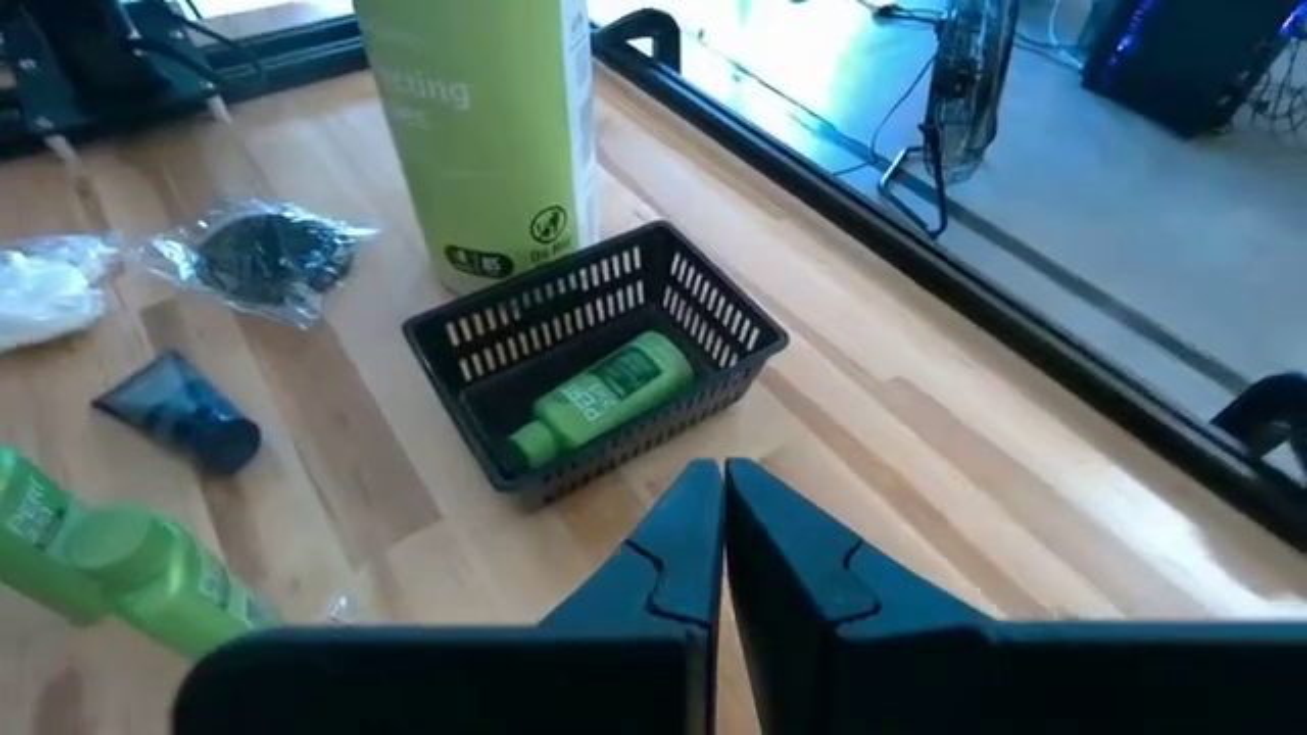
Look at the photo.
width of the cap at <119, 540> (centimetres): 2.8
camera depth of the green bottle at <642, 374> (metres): 0.332
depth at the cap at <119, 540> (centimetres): 19.5
